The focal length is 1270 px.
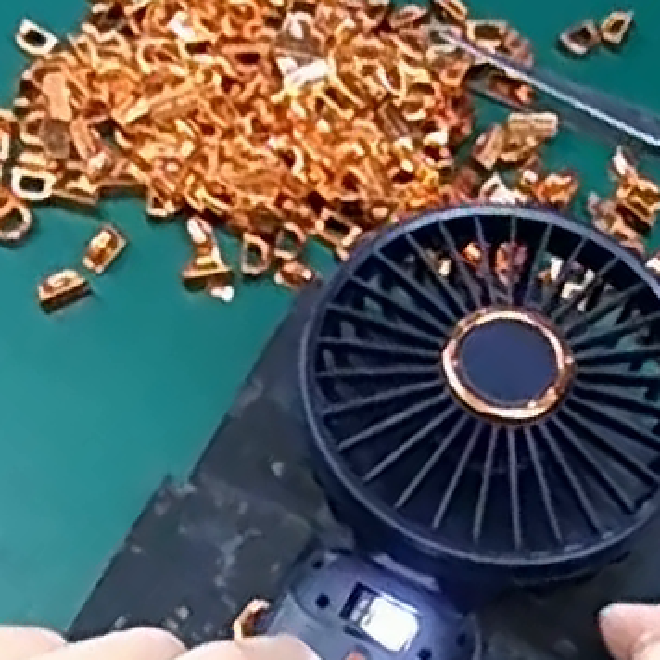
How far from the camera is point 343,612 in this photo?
0.250 metres

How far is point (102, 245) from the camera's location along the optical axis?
13.47 inches

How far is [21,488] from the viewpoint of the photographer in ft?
1.038

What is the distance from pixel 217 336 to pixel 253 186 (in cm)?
4.3

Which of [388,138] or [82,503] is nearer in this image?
[82,503]

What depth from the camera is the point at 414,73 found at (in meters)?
0.371

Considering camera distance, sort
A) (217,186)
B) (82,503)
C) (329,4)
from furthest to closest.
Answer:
(329,4) → (217,186) → (82,503)

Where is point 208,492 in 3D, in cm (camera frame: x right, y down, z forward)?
(-2.7, 3.6, 28.1)

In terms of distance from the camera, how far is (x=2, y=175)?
13.88 inches

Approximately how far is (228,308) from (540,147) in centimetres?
10.1

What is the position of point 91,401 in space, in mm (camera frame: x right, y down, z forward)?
(-61, 19, 330)

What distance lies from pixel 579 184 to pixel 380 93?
6.1 centimetres

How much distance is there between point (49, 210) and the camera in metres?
0.350

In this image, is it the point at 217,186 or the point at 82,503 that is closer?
the point at 82,503

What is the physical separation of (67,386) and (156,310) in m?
0.031

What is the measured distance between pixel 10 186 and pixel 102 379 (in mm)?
61

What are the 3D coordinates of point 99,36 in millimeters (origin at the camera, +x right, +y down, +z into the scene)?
(-66, -84, 375)

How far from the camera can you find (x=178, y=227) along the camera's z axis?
34.8cm

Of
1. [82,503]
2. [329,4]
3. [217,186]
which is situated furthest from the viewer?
[329,4]

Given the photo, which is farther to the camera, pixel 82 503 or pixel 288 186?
pixel 288 186

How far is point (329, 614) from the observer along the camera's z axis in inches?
9.82

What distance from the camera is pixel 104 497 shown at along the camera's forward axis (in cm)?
31.8

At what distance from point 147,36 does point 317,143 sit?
0.205ft
